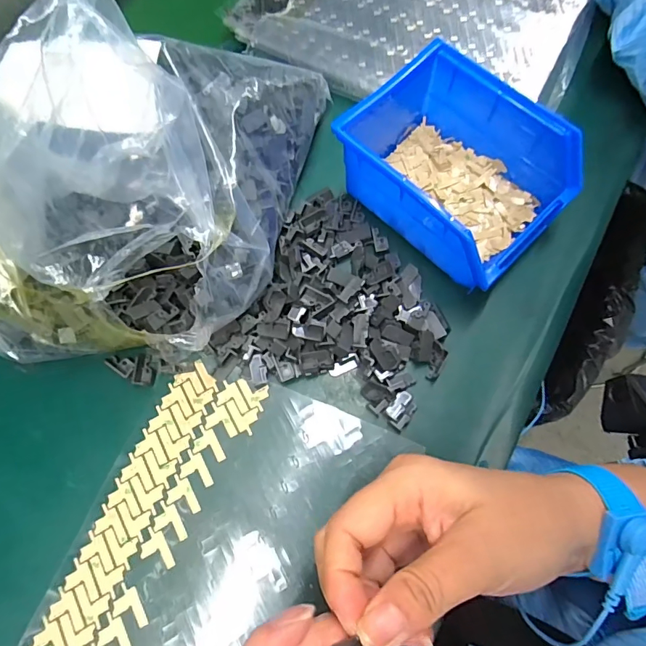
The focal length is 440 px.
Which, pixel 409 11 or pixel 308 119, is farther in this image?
pixel 409 11

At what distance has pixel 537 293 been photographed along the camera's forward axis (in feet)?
1.044

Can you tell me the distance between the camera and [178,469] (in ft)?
0.937

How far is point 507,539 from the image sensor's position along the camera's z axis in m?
0.165

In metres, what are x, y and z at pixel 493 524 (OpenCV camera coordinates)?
(0.064, 0.076, 0.167)

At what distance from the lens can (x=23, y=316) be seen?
0.259m

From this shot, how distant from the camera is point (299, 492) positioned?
280 millimetres

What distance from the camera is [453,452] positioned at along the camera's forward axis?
0.282 m

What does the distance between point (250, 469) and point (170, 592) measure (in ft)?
0.268

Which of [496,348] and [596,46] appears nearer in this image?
[496,348]

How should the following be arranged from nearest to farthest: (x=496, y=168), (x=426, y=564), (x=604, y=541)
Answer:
1. (x=426, y=564)
2. (x=604, y=541)
3. (x=496, y=168)

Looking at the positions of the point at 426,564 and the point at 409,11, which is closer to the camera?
the point at 426,564

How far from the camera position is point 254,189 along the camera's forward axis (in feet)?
0.973

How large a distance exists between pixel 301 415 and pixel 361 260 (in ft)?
0.380

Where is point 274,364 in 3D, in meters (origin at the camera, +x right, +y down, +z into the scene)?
(-0.033, 0.028, 0.300)

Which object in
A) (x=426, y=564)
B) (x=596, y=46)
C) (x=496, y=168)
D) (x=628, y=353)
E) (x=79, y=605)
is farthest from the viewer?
(x=628, y=353)

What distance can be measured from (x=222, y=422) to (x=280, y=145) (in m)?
0.197

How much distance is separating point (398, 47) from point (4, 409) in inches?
16.10

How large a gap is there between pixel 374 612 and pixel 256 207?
0.234 metres

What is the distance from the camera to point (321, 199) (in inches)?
13.46

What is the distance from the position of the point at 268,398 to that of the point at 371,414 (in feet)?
0.229

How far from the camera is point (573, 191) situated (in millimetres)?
300

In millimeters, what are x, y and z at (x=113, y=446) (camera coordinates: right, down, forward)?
(-137, 81, 291)
